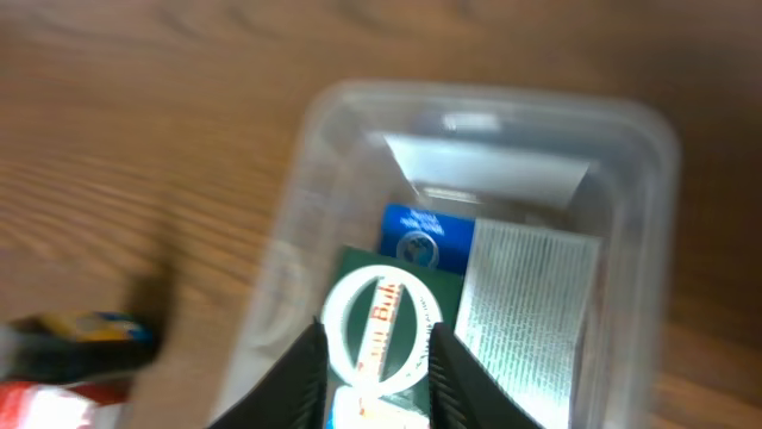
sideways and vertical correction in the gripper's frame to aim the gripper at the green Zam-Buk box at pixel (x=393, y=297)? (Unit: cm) Shift 0.7 cm right and 3.7 cm down.
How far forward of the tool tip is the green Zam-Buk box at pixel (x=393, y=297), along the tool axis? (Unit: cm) 7.2 cm along the approach axis.
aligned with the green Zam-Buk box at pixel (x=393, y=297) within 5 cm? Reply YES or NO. YES.
